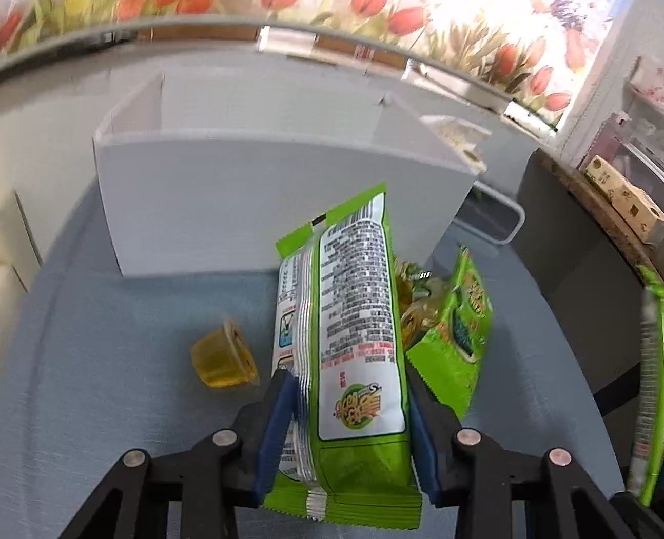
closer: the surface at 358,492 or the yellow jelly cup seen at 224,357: surface at 358,492
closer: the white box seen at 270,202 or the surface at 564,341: white box seen at 270,202
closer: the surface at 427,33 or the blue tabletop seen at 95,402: blue tabletop seen at 95,402
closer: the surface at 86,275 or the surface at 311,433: surface at 311,433
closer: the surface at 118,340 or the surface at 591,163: surface at 118,340
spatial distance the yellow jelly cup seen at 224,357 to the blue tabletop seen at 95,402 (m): 0.100
